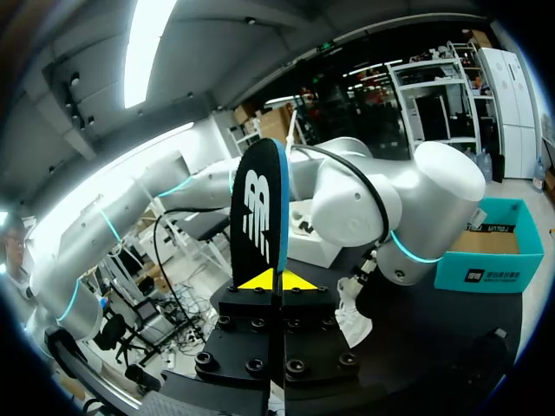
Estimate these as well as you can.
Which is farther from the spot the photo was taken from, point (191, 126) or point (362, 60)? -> point (191, 126)
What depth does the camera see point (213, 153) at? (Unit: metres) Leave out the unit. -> 4.80
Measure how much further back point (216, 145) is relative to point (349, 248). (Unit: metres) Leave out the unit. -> 4.14
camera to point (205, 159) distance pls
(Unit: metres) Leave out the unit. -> 4.63
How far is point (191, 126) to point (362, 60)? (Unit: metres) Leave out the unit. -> 4.41
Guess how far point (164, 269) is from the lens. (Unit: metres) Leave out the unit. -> 2.91
